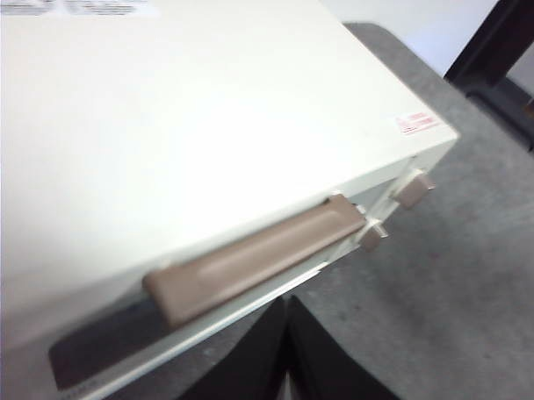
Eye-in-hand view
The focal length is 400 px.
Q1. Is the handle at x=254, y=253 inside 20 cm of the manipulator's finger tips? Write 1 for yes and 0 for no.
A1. 1

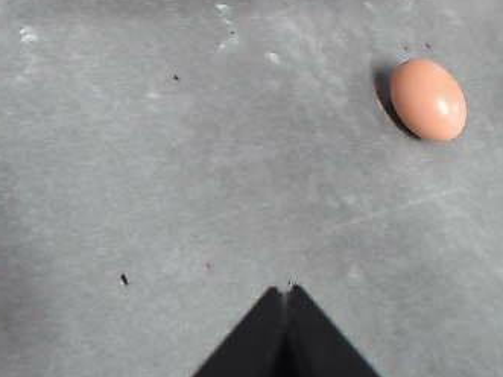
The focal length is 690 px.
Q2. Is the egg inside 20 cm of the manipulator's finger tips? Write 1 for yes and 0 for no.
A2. 0

